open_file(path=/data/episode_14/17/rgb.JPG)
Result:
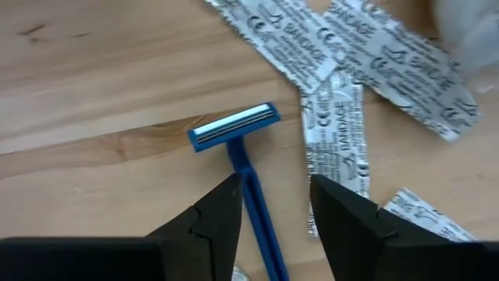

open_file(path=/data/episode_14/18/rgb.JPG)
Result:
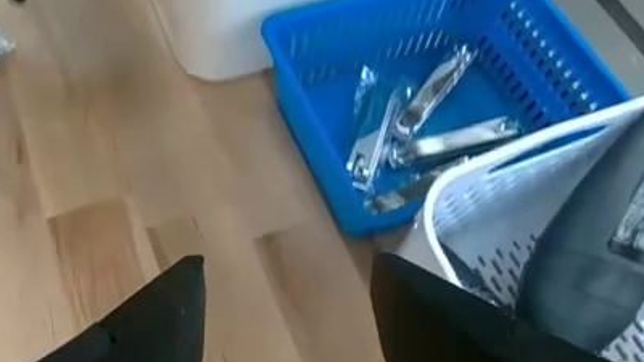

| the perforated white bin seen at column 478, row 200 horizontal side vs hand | Right |
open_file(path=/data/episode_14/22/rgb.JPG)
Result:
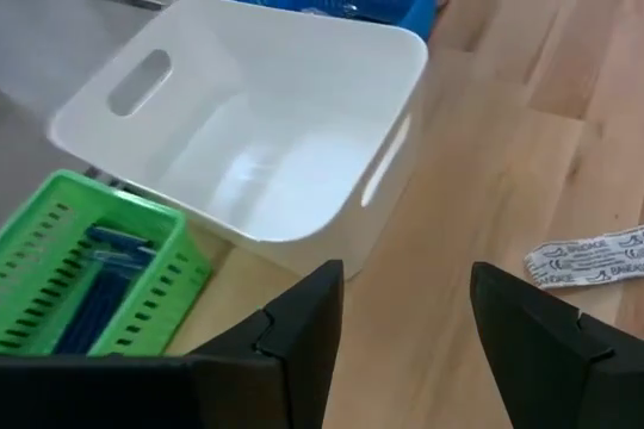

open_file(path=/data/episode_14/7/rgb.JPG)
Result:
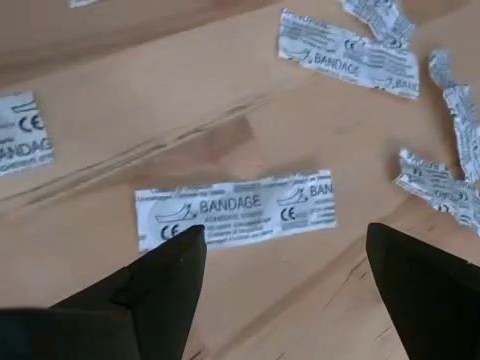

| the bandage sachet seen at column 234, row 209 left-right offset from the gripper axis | 2.2 centimetres to the left |
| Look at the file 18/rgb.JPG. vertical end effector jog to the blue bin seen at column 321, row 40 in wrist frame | 3.0 centimetres up |
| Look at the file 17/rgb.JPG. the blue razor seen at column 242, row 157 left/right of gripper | Left |
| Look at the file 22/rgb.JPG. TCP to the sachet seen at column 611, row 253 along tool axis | 9.6 centimetres |
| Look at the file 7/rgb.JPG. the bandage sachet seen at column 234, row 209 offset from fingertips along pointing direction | 3.1 centimetres |
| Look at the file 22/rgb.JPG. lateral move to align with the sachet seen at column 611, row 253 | 12.1 centimetres to the right |
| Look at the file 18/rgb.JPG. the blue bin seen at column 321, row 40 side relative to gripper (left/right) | Right |
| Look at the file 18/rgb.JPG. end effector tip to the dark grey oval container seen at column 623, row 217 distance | 16.6 centimetres |
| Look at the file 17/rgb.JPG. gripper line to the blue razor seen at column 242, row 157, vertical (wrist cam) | 0.7 centimetres up |
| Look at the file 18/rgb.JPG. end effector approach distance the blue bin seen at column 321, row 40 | 18.1 centimetres |
